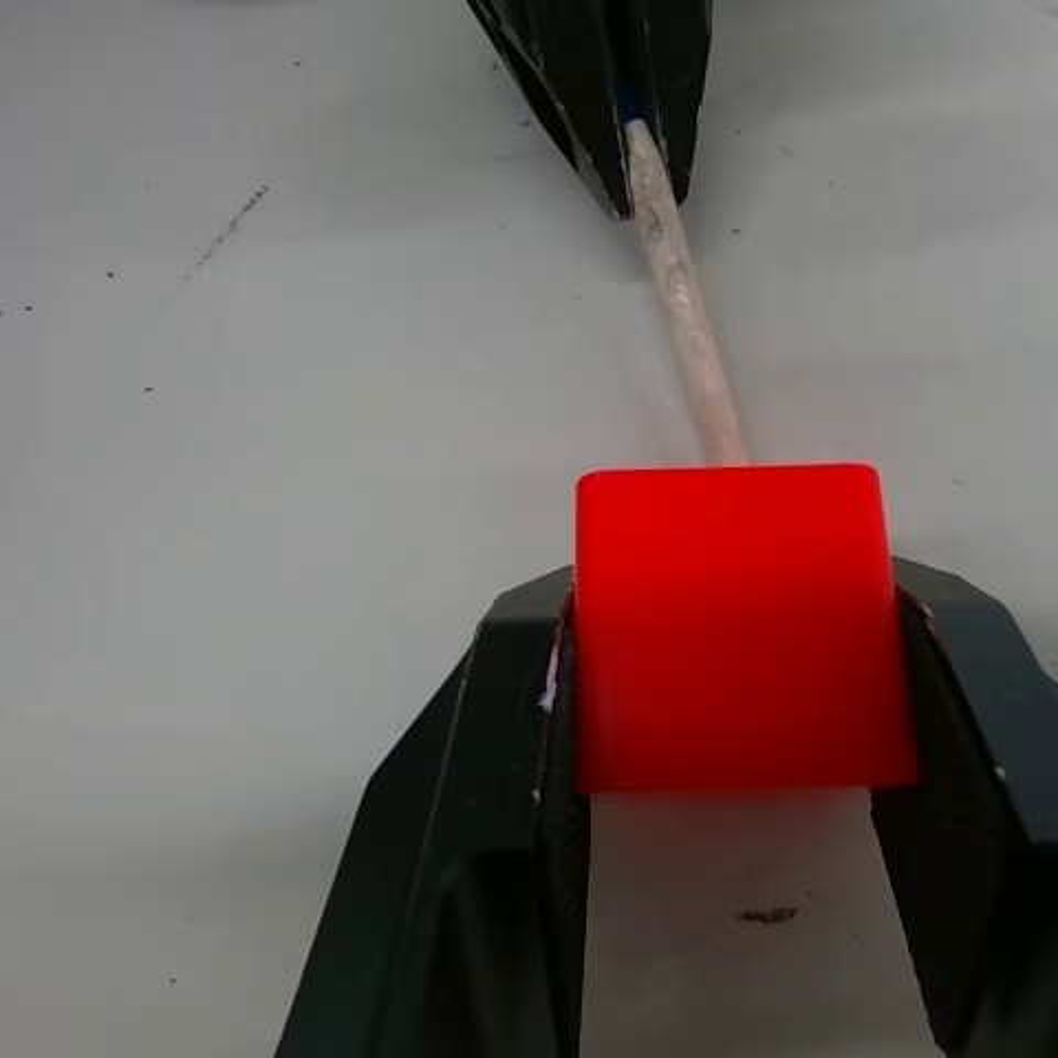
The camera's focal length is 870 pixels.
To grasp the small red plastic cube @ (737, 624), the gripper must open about 2.9 cm.
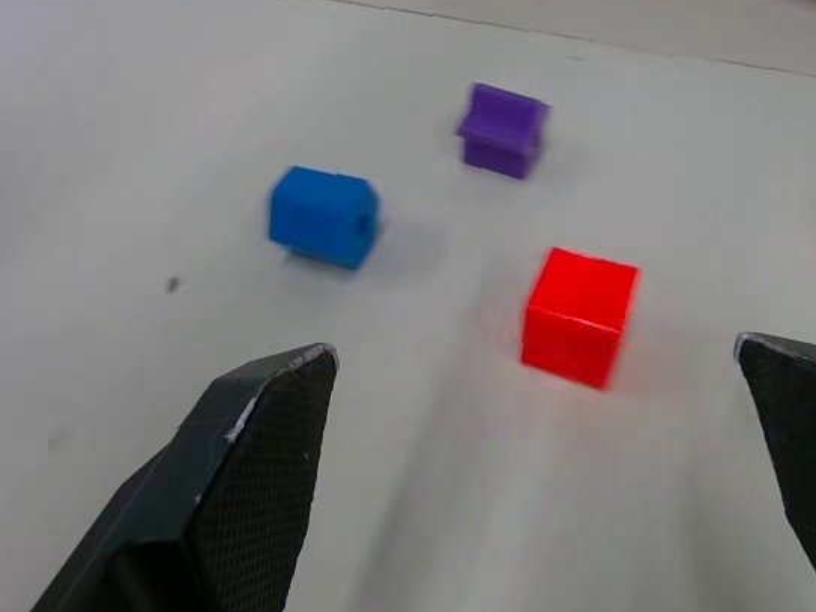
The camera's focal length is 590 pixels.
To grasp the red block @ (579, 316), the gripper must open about 2.9 cm.
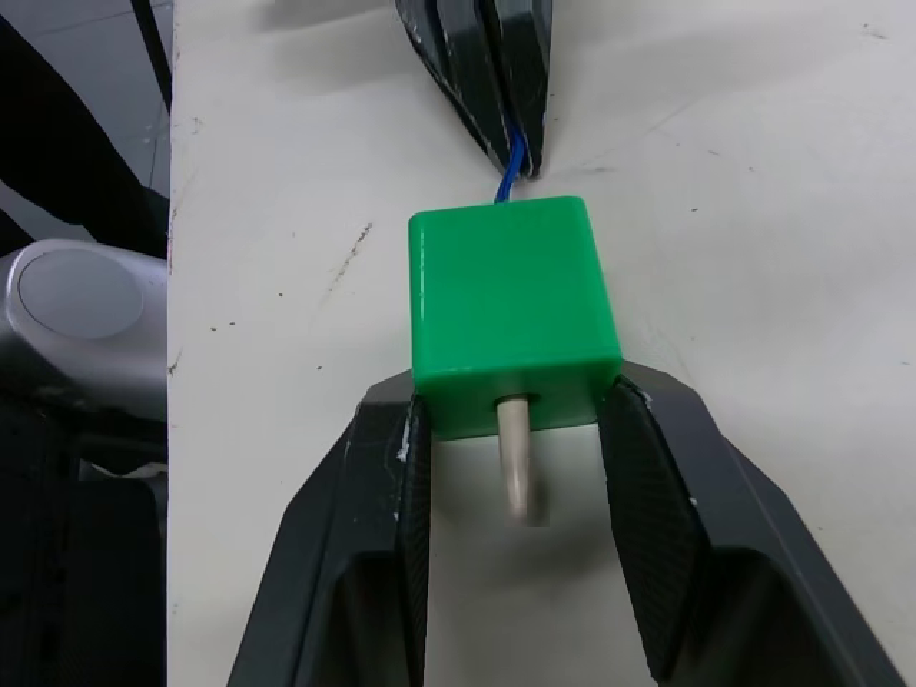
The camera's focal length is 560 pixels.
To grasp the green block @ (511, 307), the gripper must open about 2.9 cm.
